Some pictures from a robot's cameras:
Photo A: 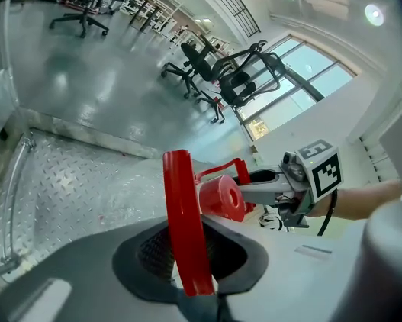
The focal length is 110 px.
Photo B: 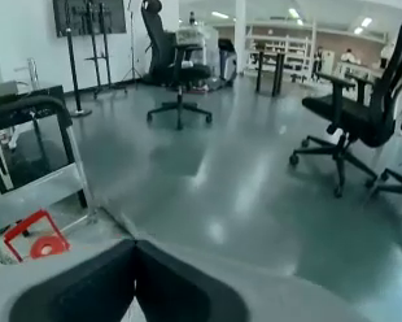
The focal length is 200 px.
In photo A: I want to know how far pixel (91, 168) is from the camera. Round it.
39 cm.
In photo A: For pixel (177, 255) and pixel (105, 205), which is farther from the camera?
Pixel (105, 205).
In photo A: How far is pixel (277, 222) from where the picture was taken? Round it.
194 cm.
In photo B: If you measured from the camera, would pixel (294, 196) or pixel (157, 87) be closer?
Pixel (294, 196).
